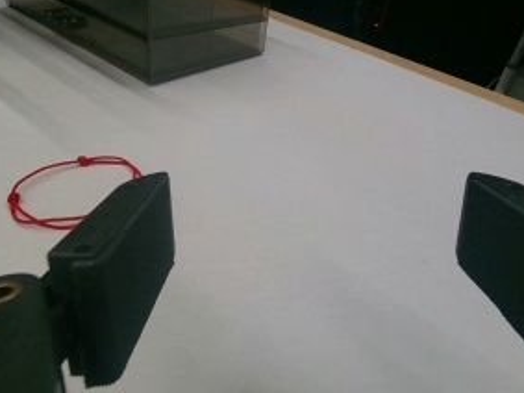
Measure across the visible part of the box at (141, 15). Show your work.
Real span ≈ 23.2 cm
Endpoints: (26, 15), (267, 15)
Span in the image = 267 − 26 = 241 px
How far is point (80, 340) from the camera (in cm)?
6.3
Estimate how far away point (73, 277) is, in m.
0.061
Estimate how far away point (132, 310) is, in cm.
7.3
